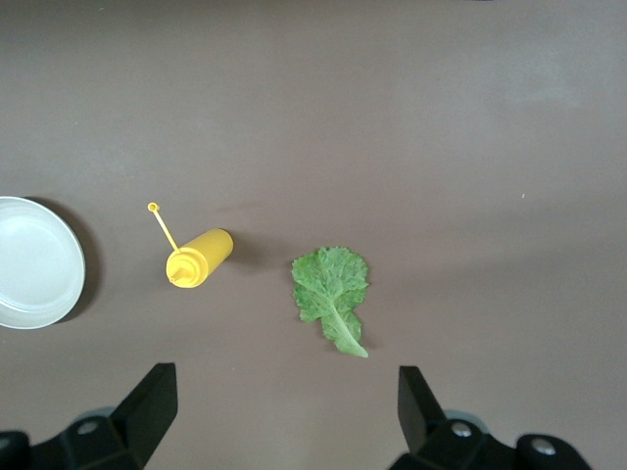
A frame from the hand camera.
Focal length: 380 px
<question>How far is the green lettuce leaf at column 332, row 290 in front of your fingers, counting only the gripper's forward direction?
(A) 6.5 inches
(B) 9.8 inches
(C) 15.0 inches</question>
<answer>(C)</answer>
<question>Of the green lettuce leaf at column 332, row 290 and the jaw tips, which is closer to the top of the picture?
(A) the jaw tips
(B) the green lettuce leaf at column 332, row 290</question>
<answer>(B)</answer>
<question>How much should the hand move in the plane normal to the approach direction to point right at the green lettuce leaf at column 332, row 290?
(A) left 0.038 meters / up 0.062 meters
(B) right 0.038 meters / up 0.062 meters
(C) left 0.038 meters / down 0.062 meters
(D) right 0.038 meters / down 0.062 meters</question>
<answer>(D)</answer>
